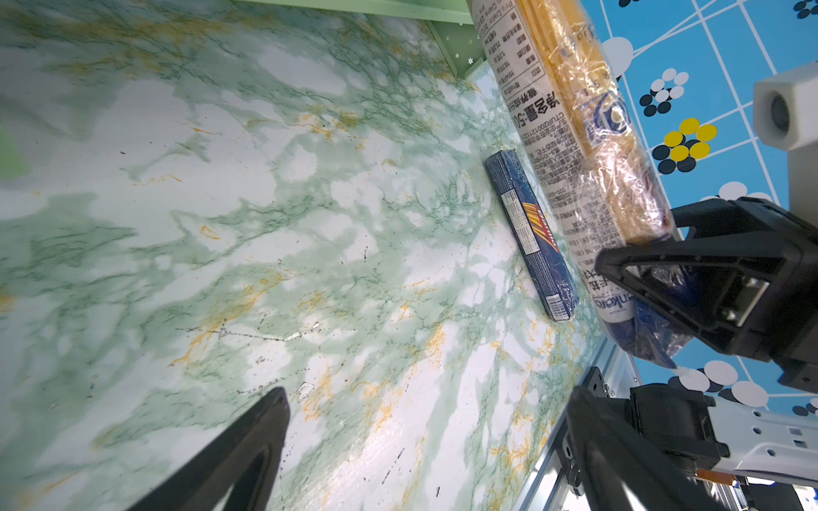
The real width of the dark blue Barilla package near [543, 258] is roughly 51 mm.
The true length of the dark blue Barilla package near [543, 258], not its pixel size, is 265 mm.
Comparing the dark blue Barilla package near [543, 258] with the yellow package near [586, 151], the object at greater depth is the dark blue Barilla package.
